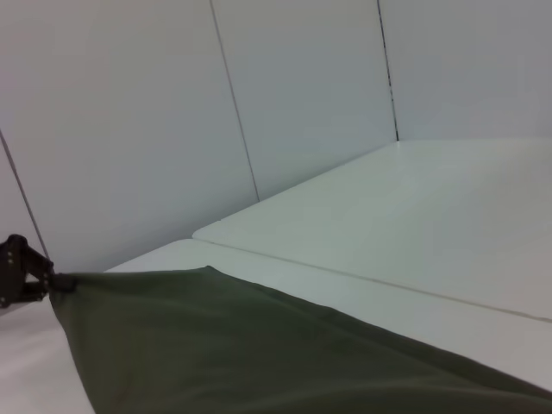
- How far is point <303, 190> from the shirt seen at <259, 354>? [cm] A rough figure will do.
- 59 centimetres
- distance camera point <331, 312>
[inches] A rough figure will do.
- 21 inches
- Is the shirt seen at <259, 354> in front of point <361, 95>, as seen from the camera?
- yes
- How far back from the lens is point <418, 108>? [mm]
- 1187 millimetres
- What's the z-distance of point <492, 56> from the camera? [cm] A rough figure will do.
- 102 centimetres
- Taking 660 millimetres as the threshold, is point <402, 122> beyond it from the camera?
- yes
